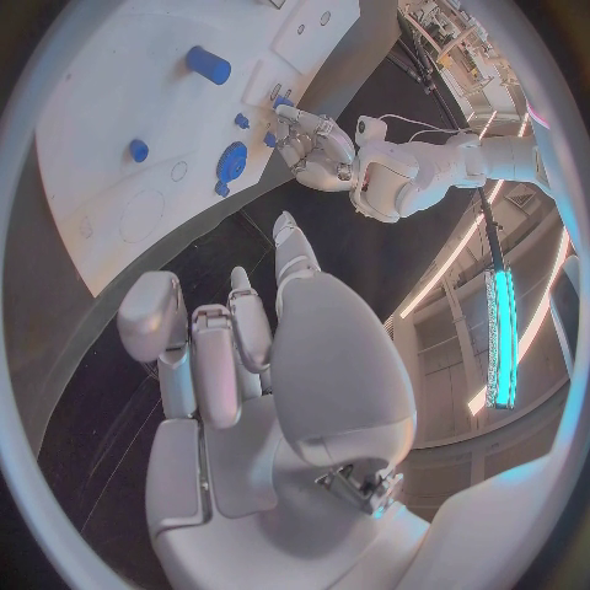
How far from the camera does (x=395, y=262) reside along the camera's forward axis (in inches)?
39.90

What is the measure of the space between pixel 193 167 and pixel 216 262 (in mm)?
669

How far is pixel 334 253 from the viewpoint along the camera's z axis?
1.04m

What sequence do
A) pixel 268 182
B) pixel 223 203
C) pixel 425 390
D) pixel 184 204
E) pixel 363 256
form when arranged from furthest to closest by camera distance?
pixel 425 390 → pixel 363 256 → pixel 268 182 → pixel 223 203 → pixel 184 204

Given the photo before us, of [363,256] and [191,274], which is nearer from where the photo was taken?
[191,274]

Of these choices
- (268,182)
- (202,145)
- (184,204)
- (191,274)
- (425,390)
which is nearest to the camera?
(202,145)

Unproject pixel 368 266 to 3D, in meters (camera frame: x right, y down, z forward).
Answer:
(0.538, -0.155, 1.050)

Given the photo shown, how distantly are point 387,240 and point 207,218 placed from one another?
106.1cm

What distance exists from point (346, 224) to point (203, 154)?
0.93 meters

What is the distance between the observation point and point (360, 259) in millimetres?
1039

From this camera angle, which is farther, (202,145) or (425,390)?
(425,390)

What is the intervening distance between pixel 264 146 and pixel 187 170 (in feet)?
0.61

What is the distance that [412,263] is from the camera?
1.00m

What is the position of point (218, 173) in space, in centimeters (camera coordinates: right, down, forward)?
(-11.0, -15.0, 22.0)

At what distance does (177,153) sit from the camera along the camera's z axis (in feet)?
0.44

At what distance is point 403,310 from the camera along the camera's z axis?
83.34 inches

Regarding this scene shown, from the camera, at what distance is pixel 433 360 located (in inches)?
82.53

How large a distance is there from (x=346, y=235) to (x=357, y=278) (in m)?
0.26

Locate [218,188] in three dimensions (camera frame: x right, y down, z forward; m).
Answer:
(-0.120, -0.144, 0.245)

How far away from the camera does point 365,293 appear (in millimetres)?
1126

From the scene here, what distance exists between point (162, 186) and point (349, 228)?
1.00 meters

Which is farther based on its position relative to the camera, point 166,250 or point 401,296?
point 401,296

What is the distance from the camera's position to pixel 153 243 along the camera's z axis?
192 millimetres
